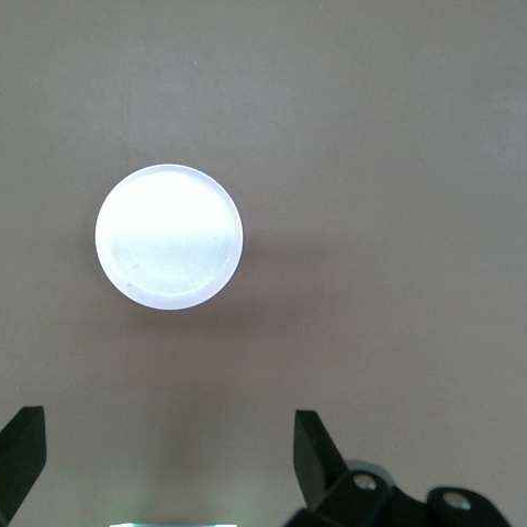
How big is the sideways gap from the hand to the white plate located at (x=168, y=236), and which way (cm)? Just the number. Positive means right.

-2.8

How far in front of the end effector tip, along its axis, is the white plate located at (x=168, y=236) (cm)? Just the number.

39.1

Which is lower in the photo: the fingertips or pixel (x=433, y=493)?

pixel (x=433, y=493)

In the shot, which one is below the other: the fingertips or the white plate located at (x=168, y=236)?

the fingertips

